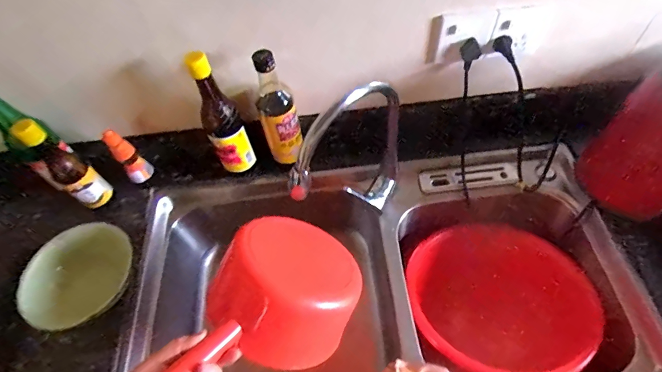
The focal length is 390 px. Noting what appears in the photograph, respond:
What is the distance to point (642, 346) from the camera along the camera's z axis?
56.8 cm

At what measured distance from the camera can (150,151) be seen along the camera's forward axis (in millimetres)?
715

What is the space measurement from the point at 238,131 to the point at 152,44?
0.28 meters

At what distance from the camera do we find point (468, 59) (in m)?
0.64

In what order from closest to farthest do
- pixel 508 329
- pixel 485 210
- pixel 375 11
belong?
1. pixel 375 11
2. pixel 508 329
3. pixel 485 210

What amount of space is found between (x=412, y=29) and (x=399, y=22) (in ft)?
0.09

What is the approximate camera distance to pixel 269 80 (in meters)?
0.63

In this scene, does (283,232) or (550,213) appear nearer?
(283,232)

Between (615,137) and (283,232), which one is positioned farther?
(615,137)

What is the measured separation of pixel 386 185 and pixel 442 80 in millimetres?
214

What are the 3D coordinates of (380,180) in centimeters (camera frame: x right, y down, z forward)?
(8.8, -1.0, 68.5)

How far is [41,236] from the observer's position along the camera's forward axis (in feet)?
2.47

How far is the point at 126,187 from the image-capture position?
74.6 cm

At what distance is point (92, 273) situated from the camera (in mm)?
612

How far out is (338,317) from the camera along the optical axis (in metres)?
0.51

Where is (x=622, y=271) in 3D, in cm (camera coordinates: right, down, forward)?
(47.0, 13.8, 62.1)

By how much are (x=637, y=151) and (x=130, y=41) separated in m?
0.87

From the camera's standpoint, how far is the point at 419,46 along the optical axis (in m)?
0.65

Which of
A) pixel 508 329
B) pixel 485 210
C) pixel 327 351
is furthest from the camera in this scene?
pixel 485 210

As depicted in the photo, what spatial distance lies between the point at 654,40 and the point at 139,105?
3.375 ft

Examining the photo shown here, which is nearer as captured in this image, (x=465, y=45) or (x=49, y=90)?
(x=465, y=45)

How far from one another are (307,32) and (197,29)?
1.169ft

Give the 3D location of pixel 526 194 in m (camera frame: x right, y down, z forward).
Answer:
(0.369, 0.017, 0.728)
